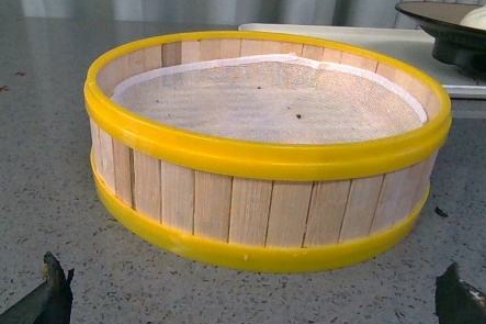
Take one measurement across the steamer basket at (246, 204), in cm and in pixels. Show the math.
True span ≈ 17.6 cm
Edge pixels: (92, 139), (432, 164)
Span in pixels = √((432 - 92)² + (164 - 139)²) = 341 px
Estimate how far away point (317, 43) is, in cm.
35.0
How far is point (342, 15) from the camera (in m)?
0.73
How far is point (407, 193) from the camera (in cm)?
21.5
